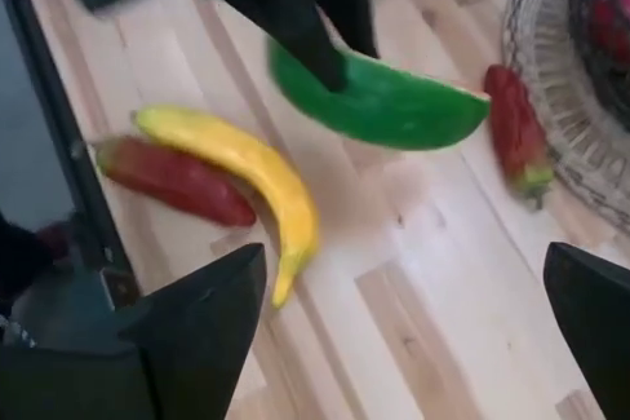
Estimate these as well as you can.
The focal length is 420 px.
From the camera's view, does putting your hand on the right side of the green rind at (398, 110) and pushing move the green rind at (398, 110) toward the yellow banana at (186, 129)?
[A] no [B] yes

[B] yes

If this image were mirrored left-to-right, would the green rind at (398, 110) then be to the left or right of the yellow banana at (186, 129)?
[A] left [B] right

[A] left

